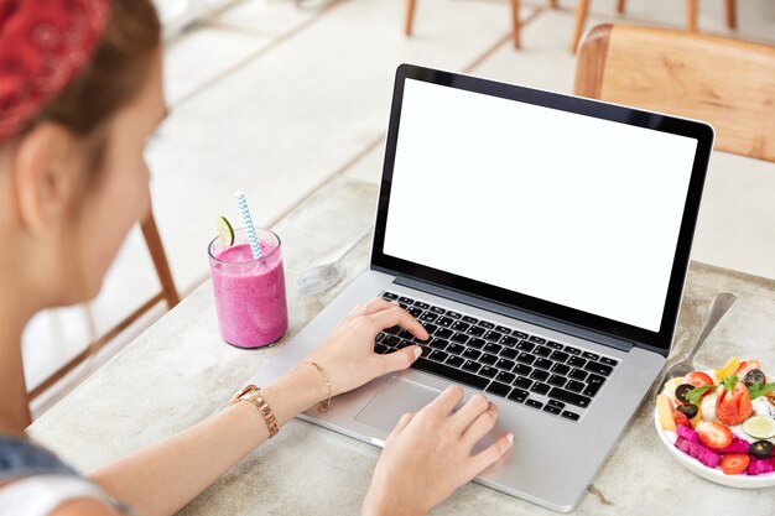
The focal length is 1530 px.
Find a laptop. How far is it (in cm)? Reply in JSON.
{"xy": [521, 269], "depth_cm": 173.6}
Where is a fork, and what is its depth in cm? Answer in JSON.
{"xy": [706, 331], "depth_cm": 169.9}
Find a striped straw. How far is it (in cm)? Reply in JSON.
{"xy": [248, 223], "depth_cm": 168.9}
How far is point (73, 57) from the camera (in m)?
1.184
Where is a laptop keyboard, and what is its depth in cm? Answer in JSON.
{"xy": [500, 359], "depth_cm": 167.1}
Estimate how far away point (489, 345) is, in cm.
169.2
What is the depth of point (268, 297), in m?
1.701
